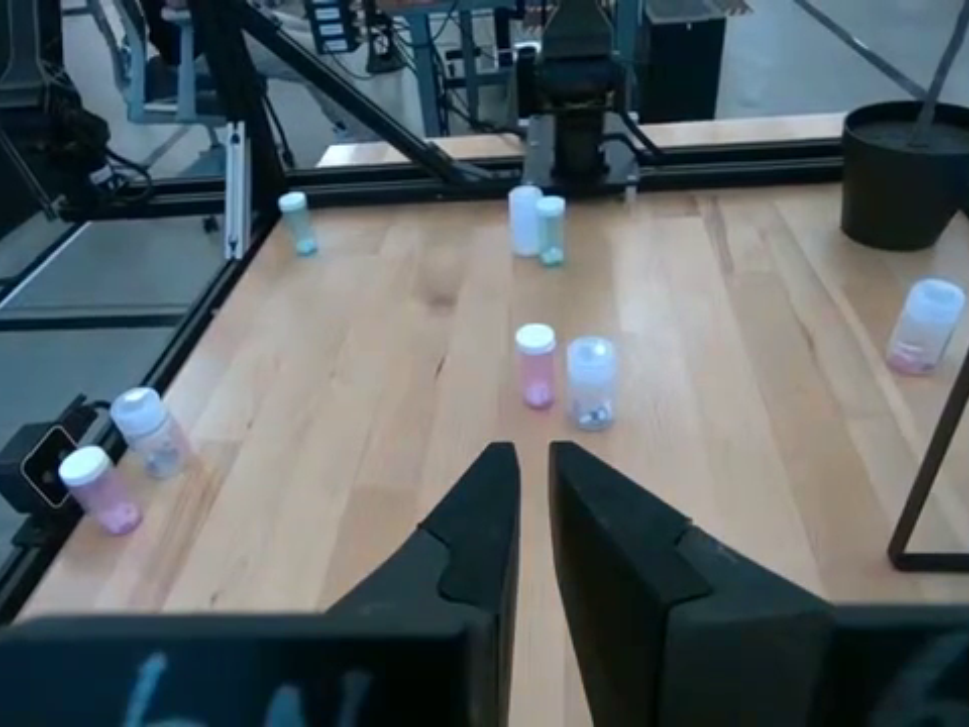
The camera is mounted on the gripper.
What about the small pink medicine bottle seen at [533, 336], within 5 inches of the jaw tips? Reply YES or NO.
NO
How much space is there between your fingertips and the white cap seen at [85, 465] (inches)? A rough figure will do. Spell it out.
fifteen inches
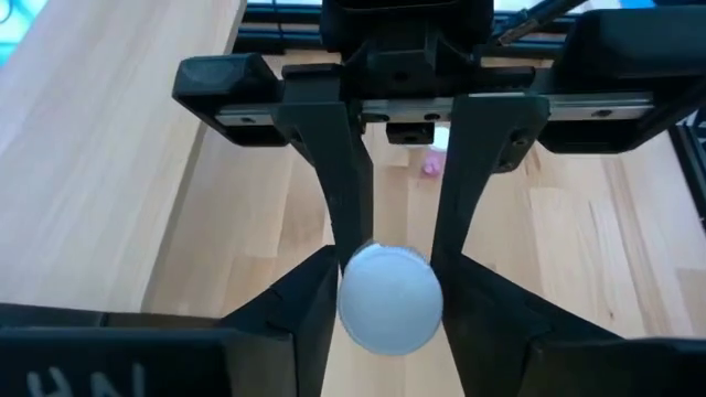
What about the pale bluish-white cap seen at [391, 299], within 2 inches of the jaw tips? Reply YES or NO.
YES
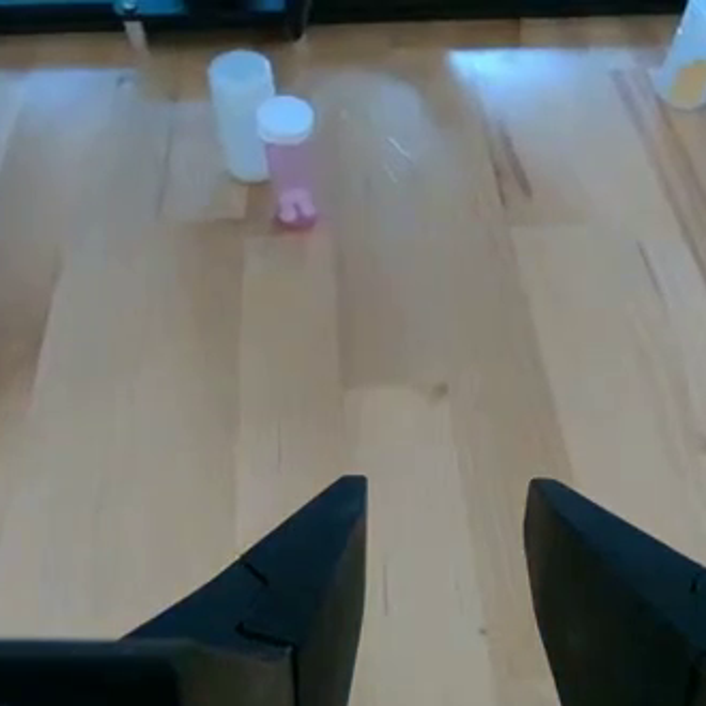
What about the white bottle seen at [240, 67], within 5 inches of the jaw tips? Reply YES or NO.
NO
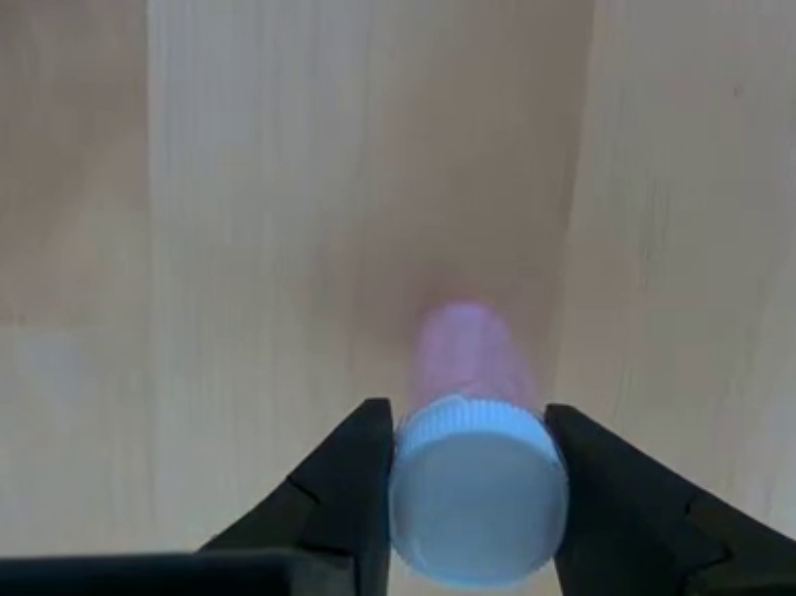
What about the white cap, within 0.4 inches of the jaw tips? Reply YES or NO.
NO
